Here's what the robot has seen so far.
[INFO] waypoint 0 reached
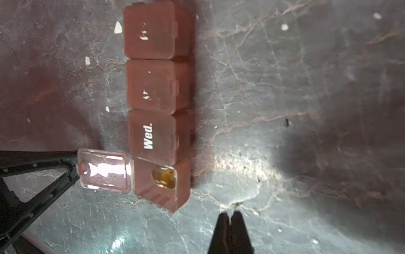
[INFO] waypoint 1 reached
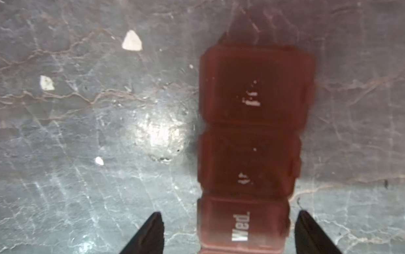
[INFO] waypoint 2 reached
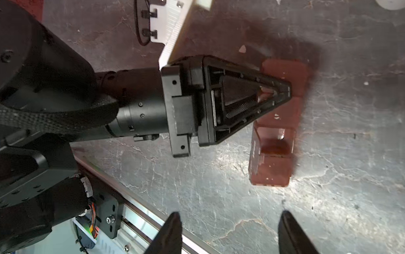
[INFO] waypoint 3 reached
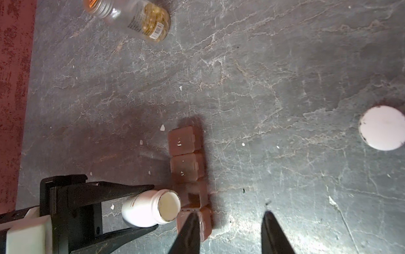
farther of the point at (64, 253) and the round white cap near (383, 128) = The point at (64, 253).
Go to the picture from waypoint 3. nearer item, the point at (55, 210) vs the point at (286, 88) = The point at (286, 88).
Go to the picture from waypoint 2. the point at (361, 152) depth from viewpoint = 18.6 cm.
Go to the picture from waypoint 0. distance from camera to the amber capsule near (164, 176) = 14.1 cm.
